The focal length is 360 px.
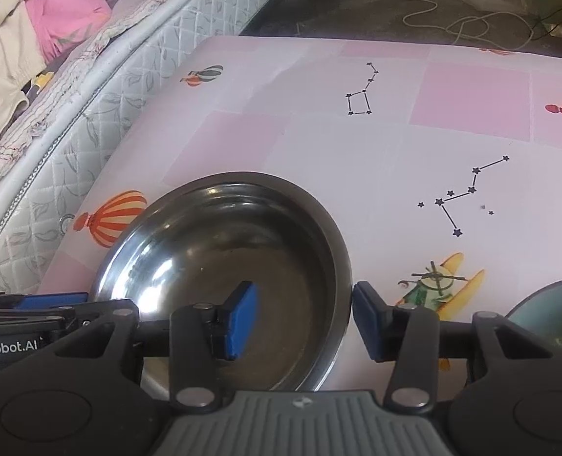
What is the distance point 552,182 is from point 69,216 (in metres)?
0.687

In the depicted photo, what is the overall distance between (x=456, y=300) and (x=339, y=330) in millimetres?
87

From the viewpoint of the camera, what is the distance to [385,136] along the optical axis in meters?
0.269

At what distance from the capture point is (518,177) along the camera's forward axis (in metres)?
0.209

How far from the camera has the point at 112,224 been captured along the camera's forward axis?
0.316 m

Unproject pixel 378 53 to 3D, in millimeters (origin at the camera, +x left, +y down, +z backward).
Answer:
(-98, -179, -336)

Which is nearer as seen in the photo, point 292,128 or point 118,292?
point 118,292

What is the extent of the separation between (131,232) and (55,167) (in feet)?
1.495

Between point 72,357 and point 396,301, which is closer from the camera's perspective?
point 72,357

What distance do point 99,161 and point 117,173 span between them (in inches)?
12.77

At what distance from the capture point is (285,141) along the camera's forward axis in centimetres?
30.3

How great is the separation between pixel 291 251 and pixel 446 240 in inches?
3.78

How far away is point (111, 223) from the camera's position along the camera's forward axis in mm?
317

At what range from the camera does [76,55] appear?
23.57 inches

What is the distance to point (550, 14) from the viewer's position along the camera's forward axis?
2.746 feet

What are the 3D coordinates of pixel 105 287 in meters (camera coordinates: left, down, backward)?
(0.106, 0.037, -0.201)

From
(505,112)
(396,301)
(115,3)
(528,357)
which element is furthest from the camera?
(115,3)

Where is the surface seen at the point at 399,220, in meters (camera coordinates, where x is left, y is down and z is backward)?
(-0.076, -0.004, -0.227)

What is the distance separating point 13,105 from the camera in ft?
1.829

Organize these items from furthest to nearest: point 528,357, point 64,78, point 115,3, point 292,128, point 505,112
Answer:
point 115,3 > point 64,78 > point 292,128 > point 505,112 > point 528,357

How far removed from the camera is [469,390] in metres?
0.055

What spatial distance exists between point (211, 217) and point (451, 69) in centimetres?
25.2

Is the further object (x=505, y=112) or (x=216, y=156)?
(x=216, y=156)
